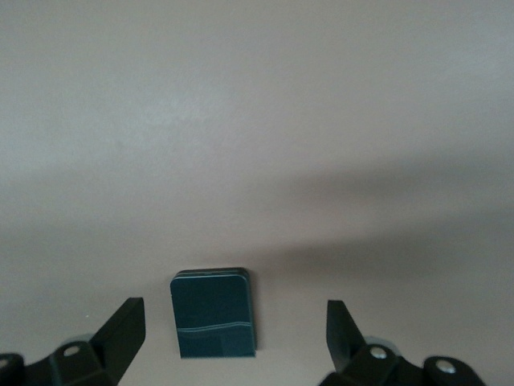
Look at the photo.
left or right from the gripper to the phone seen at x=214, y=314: left
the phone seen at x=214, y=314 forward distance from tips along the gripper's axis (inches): 4
